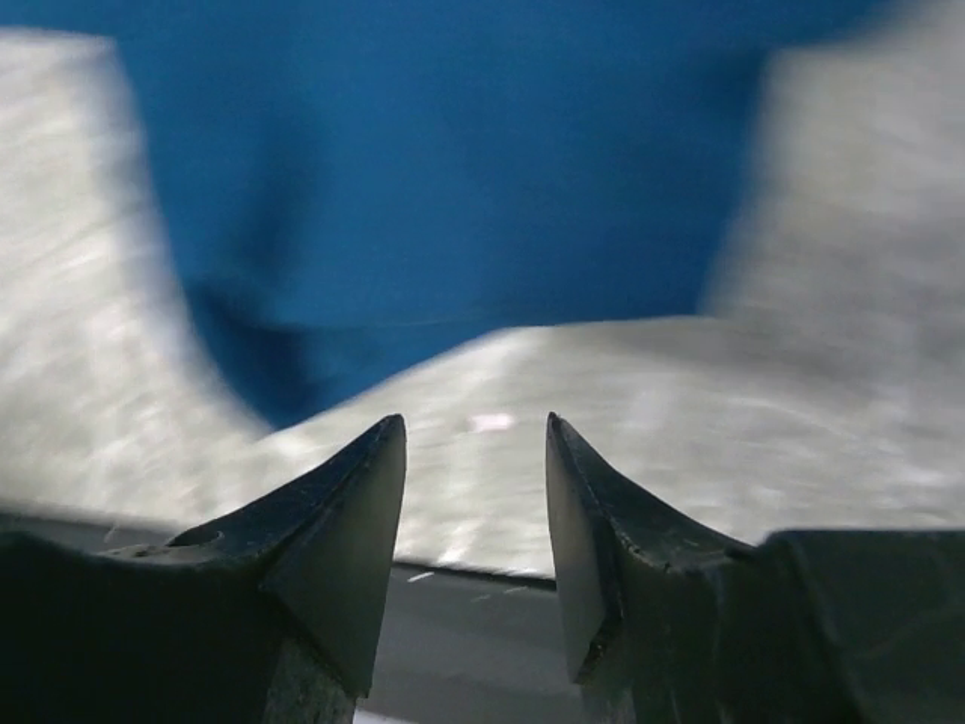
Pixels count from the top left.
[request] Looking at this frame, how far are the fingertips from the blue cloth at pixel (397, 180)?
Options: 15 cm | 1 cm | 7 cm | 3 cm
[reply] 7 cm
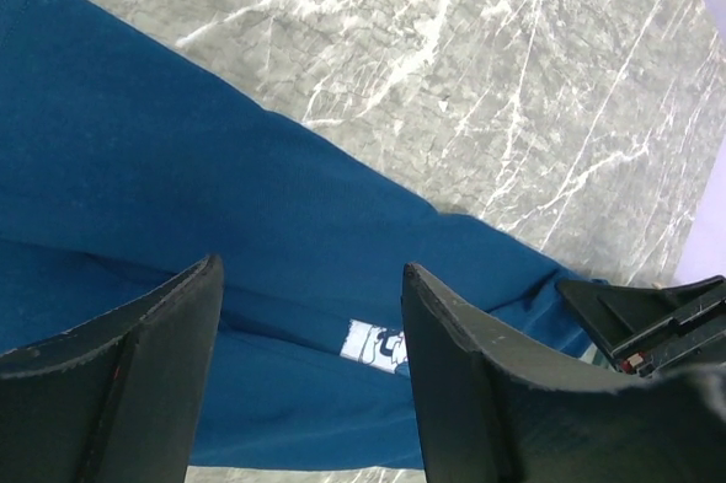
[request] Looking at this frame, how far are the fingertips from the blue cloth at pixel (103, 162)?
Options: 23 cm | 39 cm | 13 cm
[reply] 13 cm
